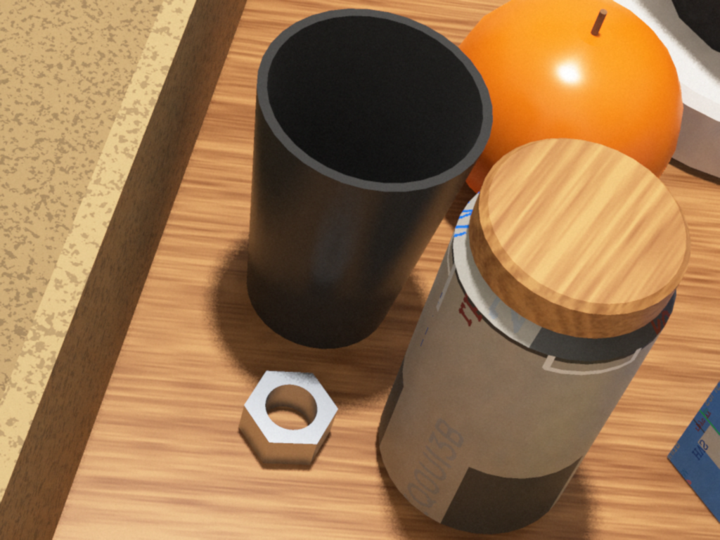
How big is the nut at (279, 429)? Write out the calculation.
Actual size ≈ 3.2 cm
Edge pixels: (261, 460), (313, 374)
Size in pixels = √((313 − 261)² + (460 − 374)²) = 100 px
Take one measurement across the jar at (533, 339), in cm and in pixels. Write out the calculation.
Actual size ≈ 6.1 cm
Edge pixels: (435, 279), (622, 394)
Size in pixels = √((622 − 435)² + (394 − 279)²) = 220 px
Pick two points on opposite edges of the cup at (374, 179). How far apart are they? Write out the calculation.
Actual size ≈ 6.4 cm
Edge pixels: (252, 174), (462, 184)
Size in pixels = √((462 − 252)² + (184 − 174)²) = 210 px
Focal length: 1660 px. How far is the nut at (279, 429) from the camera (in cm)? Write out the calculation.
Distance = focal length × actual size / size in pixels = 1660 × 3.2 / 100 = 53.1 cm
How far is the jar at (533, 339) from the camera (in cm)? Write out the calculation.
Distance = focal length × actual size / size in pixels = 1660 × 6.1 / 220 = 46.0 cm
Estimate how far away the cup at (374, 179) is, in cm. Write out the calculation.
Distance = focal length × actual size / size in pixels = 1660 × 6.4 / 210 = 50.6 cm
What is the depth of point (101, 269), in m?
0.42
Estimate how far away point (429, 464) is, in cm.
49.3
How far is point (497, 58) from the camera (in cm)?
54.8
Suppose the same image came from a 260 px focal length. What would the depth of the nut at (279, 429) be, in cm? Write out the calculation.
Distance = focal length × actual size / size in pixels = 260 × 3.2 / 100 = 8.3 cm
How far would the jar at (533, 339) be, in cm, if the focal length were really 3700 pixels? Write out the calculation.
Distance = focal length × actual size / size in pixels = 3700 × 6.1 / 220 = 102.6 cm
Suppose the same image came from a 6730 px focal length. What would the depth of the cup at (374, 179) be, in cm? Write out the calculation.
Distance = focal length × actual size / size in pixels = 6730 × 6.4 / 210 = 205.1 cm
